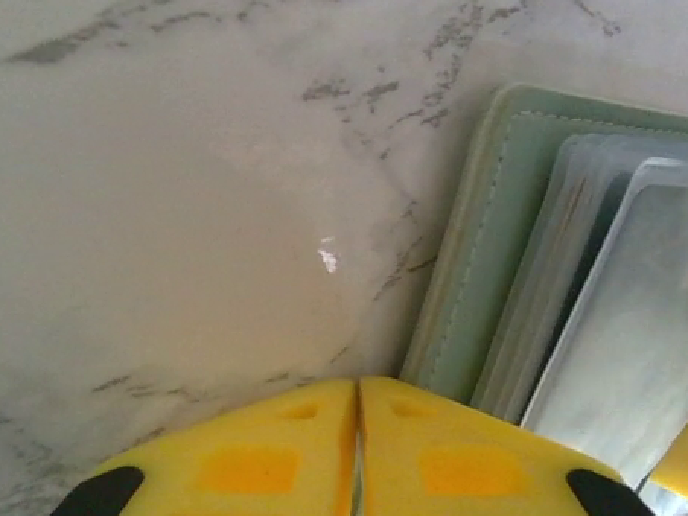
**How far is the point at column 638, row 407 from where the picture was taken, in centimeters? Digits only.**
11

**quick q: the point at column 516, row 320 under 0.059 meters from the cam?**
Nope.

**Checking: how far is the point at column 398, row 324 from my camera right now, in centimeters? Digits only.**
9

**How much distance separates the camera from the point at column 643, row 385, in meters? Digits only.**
0.11

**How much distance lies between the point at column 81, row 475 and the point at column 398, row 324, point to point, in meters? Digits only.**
0.05

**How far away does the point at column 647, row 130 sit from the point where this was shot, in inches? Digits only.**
4

